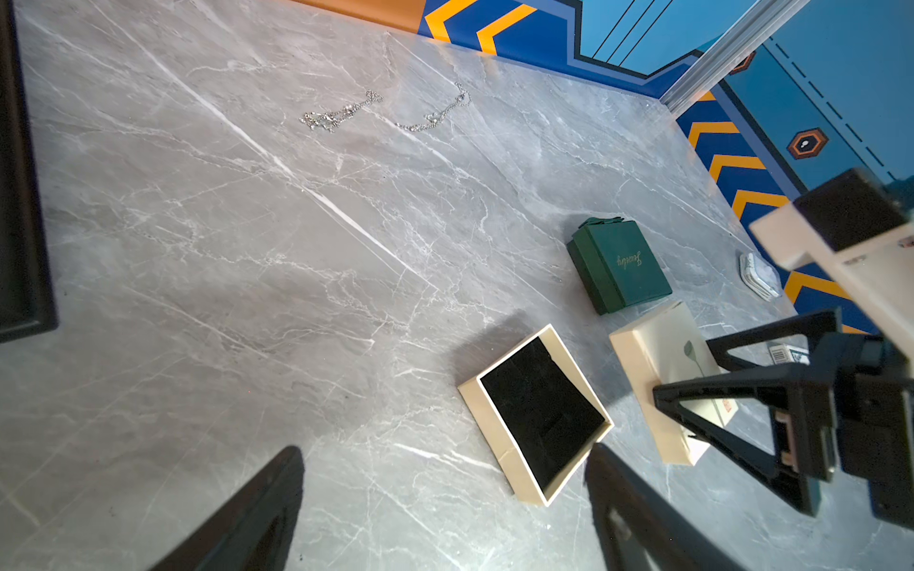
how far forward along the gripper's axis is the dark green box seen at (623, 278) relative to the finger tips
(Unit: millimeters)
220 millimeters forward.

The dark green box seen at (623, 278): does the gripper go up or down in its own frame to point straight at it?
Move down.

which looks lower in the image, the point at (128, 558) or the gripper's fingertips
The point at (128, 558) is lower in the image.

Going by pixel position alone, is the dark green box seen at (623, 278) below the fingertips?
No.

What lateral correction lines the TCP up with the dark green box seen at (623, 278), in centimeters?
17.4 centimeters to the right or so.

